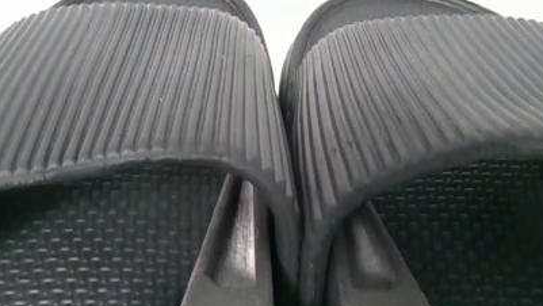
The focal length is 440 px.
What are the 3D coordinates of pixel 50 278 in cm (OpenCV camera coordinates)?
(-4.7, 2.7, 9.2)

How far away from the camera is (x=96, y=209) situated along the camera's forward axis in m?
0.103

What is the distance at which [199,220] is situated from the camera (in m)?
0.103

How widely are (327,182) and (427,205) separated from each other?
0.051m

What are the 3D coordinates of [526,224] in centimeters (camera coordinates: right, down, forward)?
(6.1, 1.7, 10.8)

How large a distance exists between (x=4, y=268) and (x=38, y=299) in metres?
0.011

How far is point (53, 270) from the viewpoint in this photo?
9.3 centimetres

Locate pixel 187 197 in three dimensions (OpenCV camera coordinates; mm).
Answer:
(-21, 11, 107)

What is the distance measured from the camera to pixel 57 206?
4.04 inches

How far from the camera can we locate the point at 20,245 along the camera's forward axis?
9.6 centimetres

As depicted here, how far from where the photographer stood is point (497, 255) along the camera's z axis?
0.338 feet

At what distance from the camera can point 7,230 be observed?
0.317 ft

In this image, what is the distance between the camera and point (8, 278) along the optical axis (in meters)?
0.091

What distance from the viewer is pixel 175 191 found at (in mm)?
108

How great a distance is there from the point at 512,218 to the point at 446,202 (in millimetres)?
16

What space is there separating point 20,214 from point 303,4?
0.656 ft
